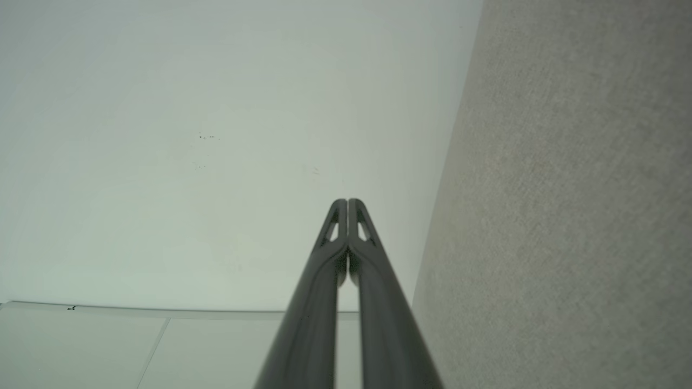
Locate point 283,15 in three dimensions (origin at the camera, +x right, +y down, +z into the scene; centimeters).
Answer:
(-9.6, -27.6, 40.6)

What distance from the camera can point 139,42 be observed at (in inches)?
16.63

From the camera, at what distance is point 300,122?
0.48 m

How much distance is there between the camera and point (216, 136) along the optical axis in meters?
0.50

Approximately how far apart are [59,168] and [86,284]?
0.37m

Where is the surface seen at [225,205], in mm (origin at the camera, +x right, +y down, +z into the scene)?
(-263, 29, 577)

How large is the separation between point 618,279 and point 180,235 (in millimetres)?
728

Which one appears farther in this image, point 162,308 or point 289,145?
point 162,308

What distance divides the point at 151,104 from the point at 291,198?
12.15 inches

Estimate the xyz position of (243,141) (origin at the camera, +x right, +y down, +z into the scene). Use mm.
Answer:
(-193, -97, 501)

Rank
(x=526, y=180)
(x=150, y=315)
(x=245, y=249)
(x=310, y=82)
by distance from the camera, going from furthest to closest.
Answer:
(x=150, y=315), (x=245, y=249), (x=310, y=82), (x=526, y=180)

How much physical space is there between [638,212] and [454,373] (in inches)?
11.41

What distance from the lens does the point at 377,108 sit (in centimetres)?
47.4

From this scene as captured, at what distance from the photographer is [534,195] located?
0.18 m

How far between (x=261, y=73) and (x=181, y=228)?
1.342 feet

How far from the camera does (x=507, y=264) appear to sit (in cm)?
21.8

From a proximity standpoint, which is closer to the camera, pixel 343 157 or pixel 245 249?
pixel 343 157

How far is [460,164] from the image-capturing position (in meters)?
0.30

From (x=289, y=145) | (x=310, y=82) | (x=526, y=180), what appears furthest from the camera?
(x=289, y=145)

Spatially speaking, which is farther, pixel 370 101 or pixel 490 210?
pixel 370 101

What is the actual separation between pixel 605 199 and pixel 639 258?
0.102 ft

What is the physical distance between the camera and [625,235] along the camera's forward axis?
122 millimetres

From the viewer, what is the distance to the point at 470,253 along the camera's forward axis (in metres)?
0.28
